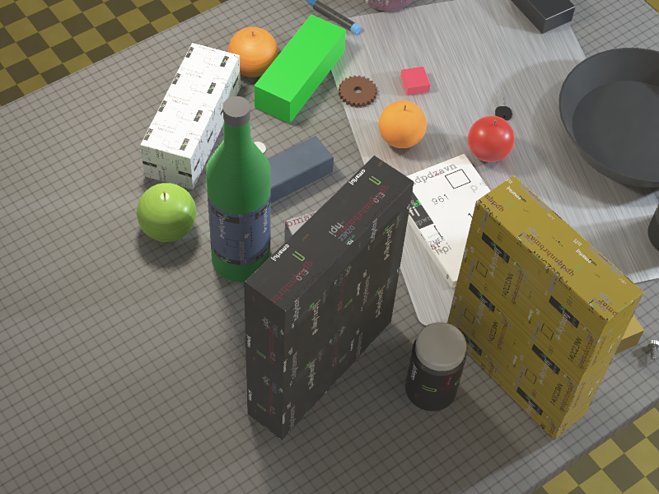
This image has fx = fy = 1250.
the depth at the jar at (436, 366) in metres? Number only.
1.42
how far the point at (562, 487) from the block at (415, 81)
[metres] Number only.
0.88
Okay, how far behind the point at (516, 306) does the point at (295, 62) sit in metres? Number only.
0.36
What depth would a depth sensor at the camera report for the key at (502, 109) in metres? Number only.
1.78
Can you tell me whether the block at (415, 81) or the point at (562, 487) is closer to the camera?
block at (415, 81)
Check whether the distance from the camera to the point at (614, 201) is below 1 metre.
no
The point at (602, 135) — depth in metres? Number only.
1.76
